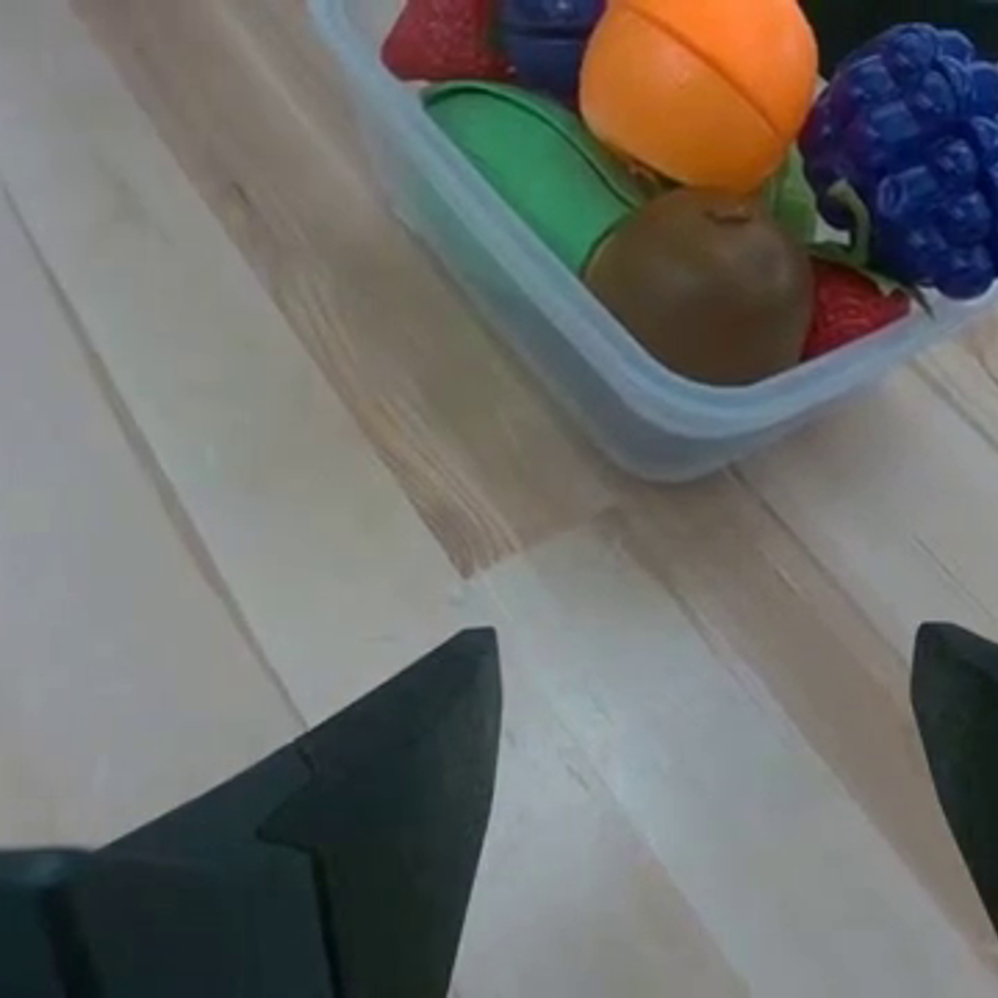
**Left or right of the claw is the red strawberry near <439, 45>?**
Left

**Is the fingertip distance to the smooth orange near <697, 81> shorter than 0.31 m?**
Yes

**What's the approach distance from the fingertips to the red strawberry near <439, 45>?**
16.8 cm

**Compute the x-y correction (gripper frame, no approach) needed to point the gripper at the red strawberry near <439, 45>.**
6.0 cm to the left; 8.6 cm up

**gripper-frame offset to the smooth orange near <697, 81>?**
0.4 cm to the right; 7.3 cm up; 11.1 cm forward

